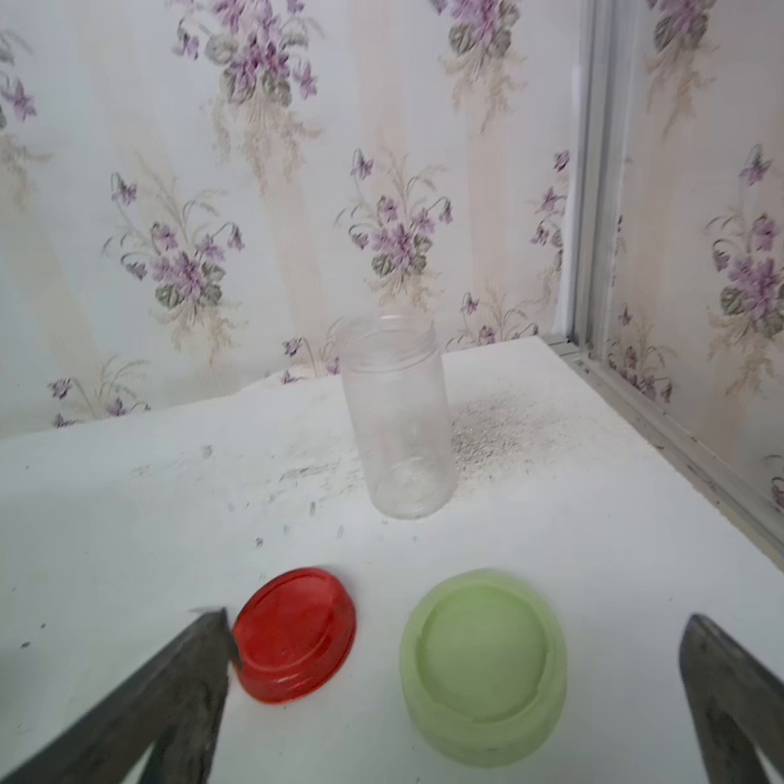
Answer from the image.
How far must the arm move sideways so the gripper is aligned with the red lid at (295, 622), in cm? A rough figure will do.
8 cm to the left
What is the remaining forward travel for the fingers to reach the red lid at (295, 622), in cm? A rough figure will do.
around 9 cm
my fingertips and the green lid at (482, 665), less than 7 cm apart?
no
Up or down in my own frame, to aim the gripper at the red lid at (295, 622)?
down
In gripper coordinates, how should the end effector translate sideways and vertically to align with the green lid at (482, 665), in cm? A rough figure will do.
1 cm to the right and 12 cm down
